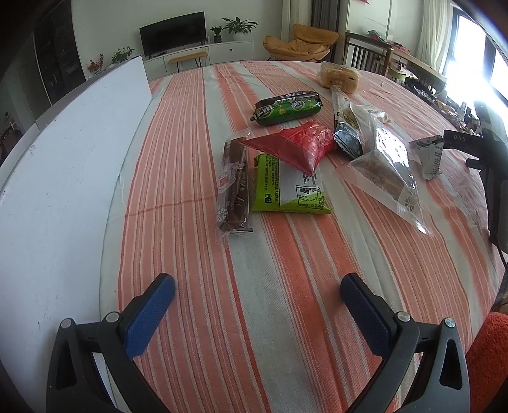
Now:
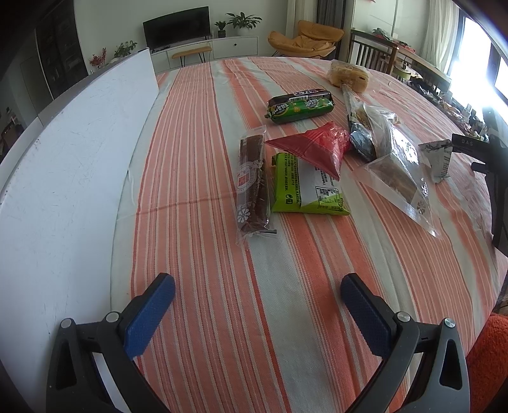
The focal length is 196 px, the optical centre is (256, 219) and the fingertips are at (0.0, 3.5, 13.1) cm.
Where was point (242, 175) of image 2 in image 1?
[223, 176]
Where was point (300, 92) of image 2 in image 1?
[287, 94]
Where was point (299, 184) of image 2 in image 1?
[279, 184]
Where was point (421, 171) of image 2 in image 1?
[411, 168]
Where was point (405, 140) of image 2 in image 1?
[394, 137]
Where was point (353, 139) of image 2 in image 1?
[338, 138]
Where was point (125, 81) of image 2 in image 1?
[118, 88]
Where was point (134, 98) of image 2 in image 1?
[126, 104]
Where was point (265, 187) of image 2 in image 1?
[245, 187]
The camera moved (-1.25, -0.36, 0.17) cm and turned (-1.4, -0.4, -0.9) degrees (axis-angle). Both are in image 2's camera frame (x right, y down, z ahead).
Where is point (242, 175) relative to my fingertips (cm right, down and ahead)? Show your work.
Match in image 1: (223, 176)
Lens distortion: small
With the camera's turn undone = (223, 176) rotated by (1.4, 0.4, 0.9) degrees = (225, 170)
Disparity in x = 225 - 242 = -17 px
Pixels from centre = 225 - 256 = -31 px
Depth = (focal length * move right - pixels from centre * move ahead) / disparity = (196 * (-1.25) - (-31) * 0.17) / (-17) = (-245 - (-5.27)) / (-17) = -239.73 / (-17) = 14.1 cm
Right of the camera = (x - centre x) * depth / focal length = (242 - 256) * 14.1 / 196 = -1.0 cm
Down from the camera = (y - centre y) * depth / focal length = (175 - 219) * 14.1 / 196 = -3.2 cm
Offset = (right, down, depth) - fingertips = (-1.0, -3.2, 14.1) - (0.0, 3.5, 13.1) = (-1.0, -6.7, 1.0) cm
Would the fingertips close on that exact spot? no
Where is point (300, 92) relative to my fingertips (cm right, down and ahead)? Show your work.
Match in image 1: (287, 94)
Lens distortion: too large to triangulate
Depth ~ 21.9 cm
Right of the camera ~ 5.8 cm
Down from the camera ~ -17.0 cm
Offset = (right, down, depth) - fingertips = (5.8, -17.0, 21.9) - (0.0, 3.5, 13.1) = (5.8, -20.5, 8.8) cm
Would the fingertips close on that exact spot? no
